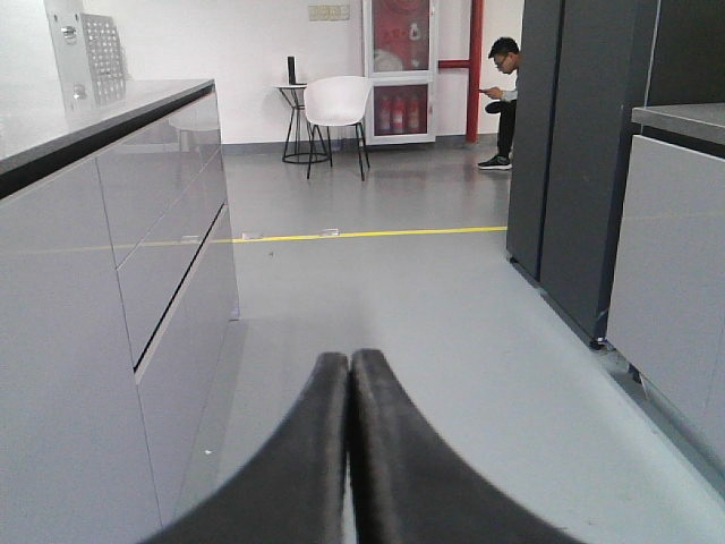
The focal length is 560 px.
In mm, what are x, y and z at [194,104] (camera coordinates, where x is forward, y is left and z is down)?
(1420, 383, -363)

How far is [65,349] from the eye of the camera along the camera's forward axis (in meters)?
0.656

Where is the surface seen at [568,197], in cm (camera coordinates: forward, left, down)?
(191.3, -76.4, -17.2)

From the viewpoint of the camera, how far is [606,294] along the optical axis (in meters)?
1.712

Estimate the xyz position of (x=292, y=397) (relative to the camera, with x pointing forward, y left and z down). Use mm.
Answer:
(1601, 151, 429)

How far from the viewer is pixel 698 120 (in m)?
1.248

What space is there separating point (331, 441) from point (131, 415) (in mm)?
881

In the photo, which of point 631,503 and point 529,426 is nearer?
point 631,503

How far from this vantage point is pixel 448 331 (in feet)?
6.352

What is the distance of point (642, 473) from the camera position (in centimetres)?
128.8

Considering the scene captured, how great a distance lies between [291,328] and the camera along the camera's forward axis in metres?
1.995

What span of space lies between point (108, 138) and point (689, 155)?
121.2 centimetres

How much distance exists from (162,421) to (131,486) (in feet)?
0.586

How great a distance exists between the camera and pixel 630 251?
5.037ft

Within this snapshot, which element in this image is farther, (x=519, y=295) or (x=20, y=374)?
(x=519, y=295)

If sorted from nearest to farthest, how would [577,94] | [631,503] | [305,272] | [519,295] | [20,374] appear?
1. [20,374]
2. [631,503]
3. [577,94]
4. [519,295]
5. [305,272]

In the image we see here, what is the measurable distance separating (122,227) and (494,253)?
2.045m

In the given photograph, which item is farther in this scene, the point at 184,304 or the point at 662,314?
the point at 662,314

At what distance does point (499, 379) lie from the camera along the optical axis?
5.436 feet

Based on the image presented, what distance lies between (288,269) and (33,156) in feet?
6.306

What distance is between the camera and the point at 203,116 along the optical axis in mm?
1541

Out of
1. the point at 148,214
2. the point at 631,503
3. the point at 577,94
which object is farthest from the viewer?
the point at 577,94

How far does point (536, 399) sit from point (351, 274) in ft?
3.473
